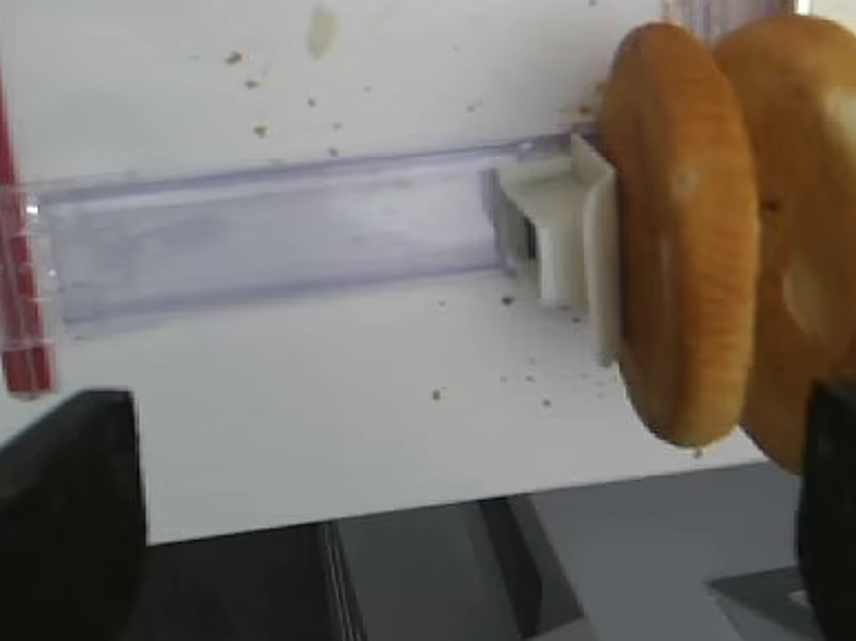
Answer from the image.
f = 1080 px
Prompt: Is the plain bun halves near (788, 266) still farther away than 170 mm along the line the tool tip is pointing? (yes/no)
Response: No

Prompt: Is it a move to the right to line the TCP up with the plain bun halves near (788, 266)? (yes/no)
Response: Yes

